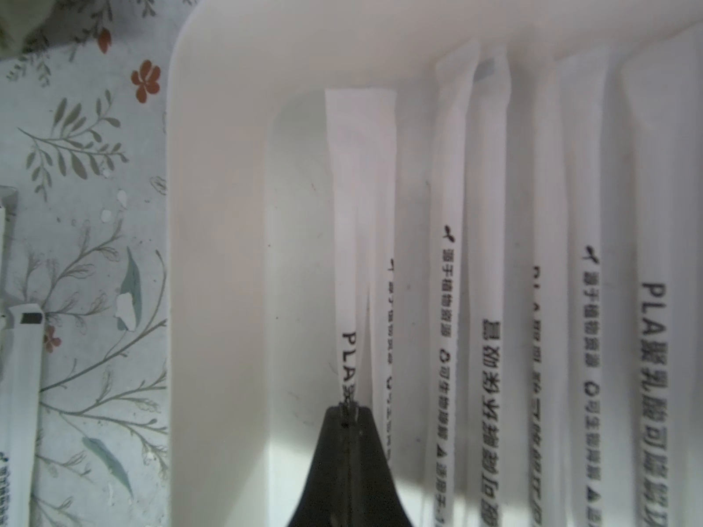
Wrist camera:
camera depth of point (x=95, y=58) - 139 mm.
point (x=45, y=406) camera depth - 146 mm.
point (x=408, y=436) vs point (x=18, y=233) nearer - Point (x=408, y=436).
